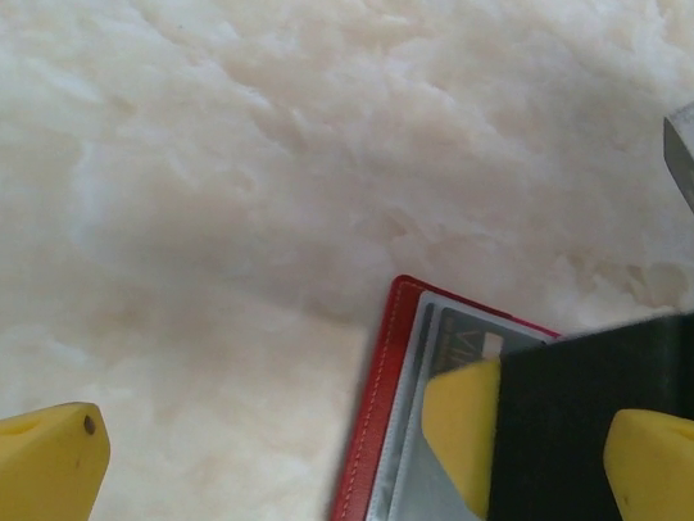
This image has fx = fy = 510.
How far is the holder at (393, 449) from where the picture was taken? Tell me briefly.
The holder at (393, 449) appears at a camera distance of 19.2 cm.
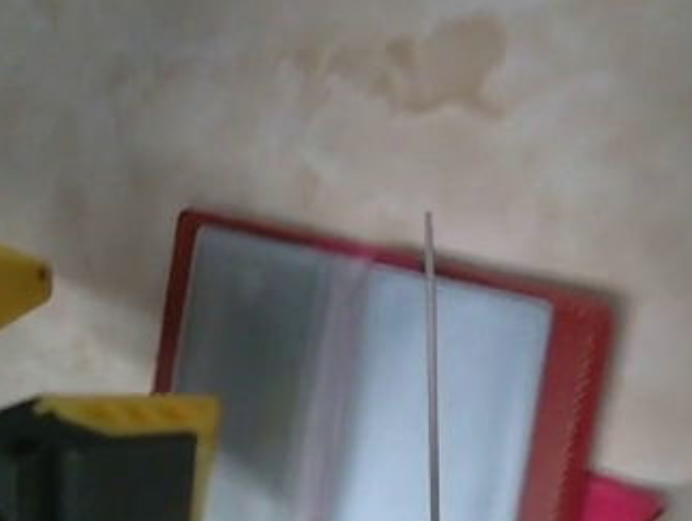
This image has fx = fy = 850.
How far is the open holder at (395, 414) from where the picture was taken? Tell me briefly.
The open holder at (395, 414) appears at a camera distance of 23.6 cm.
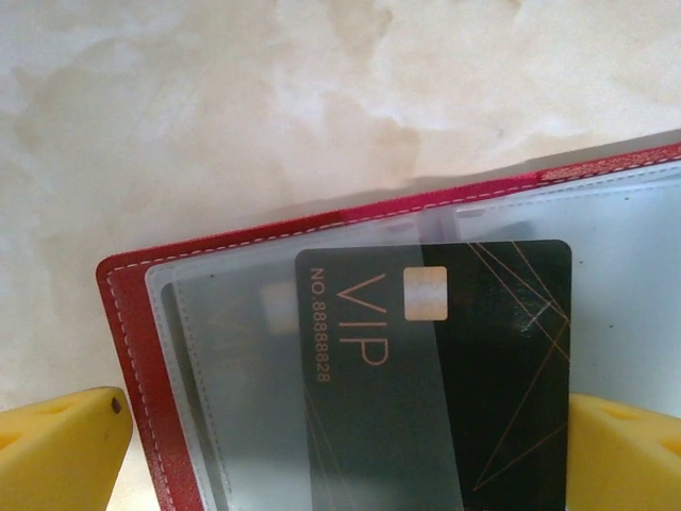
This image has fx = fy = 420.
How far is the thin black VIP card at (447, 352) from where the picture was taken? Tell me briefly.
The thin black VIP card at (447, 352) appears at a camera distance of 8.3 cm.
